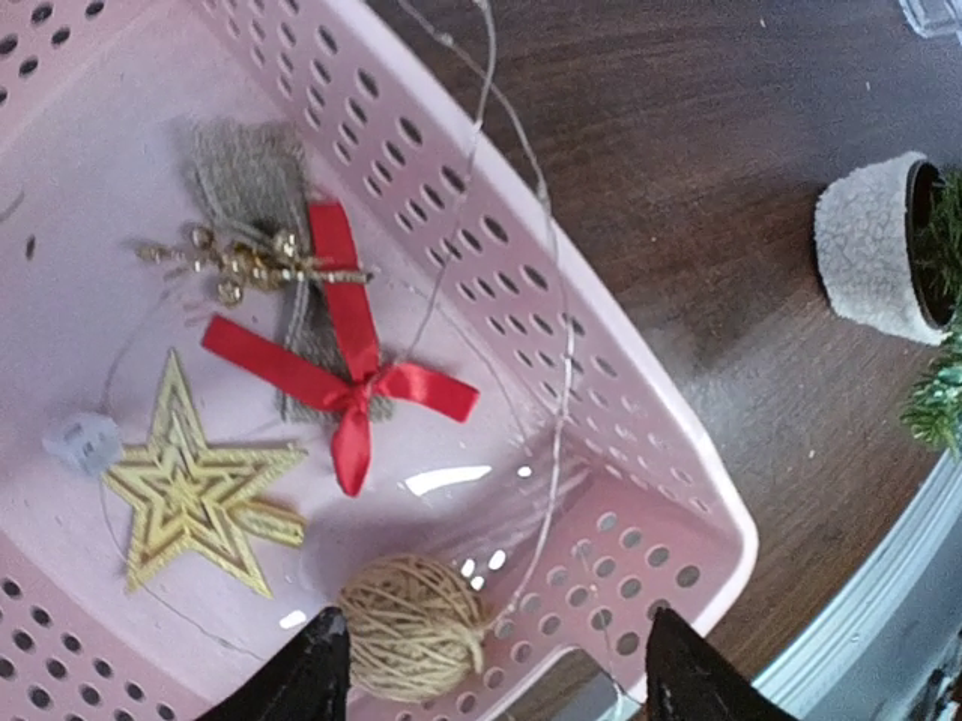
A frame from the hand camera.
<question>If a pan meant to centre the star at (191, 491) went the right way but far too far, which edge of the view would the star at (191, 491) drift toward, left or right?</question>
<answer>Right.</answer>
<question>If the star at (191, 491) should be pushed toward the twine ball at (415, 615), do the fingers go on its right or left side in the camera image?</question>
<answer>Left.</answer>
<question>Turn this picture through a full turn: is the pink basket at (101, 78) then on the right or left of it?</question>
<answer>Left.</answer>
